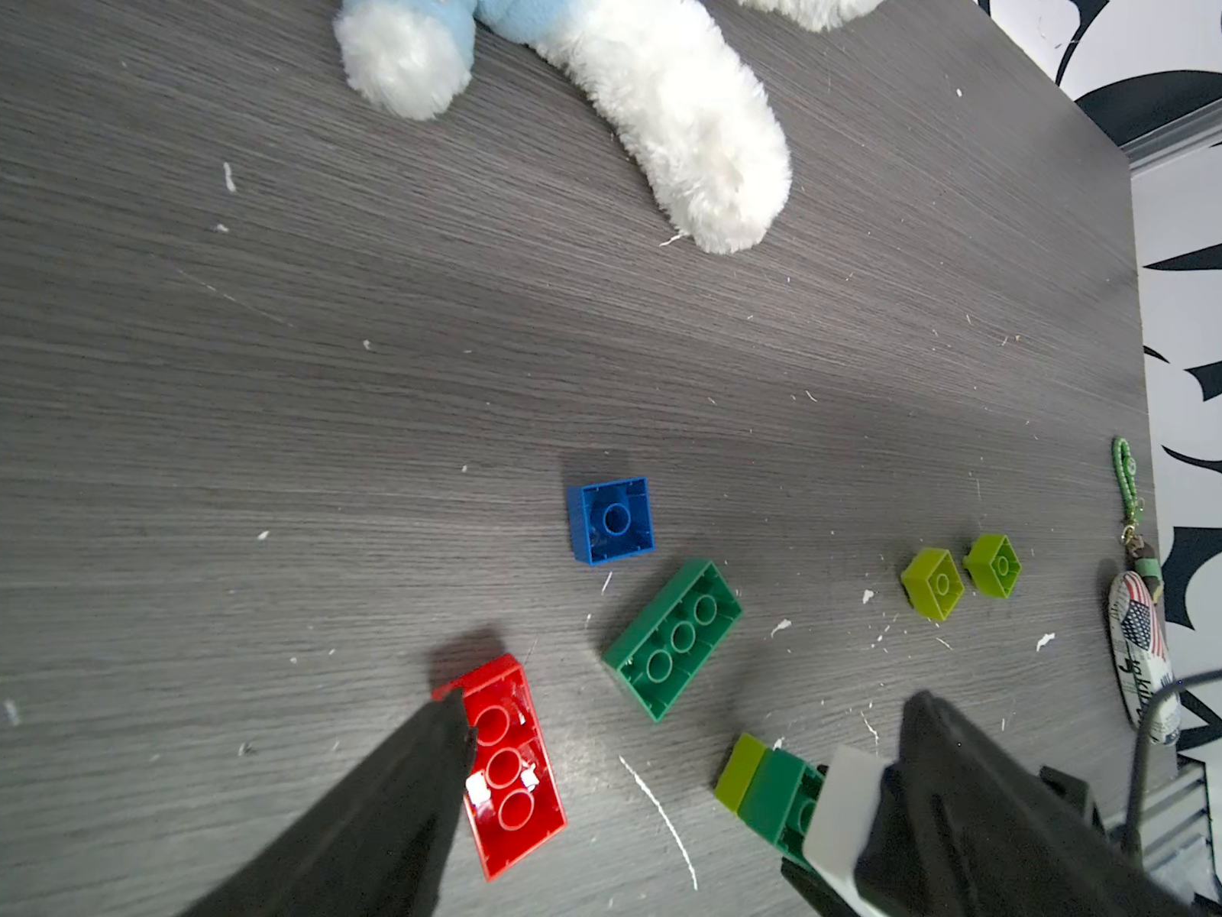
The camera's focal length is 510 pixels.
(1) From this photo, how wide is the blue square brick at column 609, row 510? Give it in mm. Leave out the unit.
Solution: 36
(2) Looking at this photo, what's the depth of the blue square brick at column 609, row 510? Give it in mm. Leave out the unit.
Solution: 229
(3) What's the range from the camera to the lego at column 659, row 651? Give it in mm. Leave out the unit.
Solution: 226
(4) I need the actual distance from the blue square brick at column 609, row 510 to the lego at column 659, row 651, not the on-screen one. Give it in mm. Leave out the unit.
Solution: 62
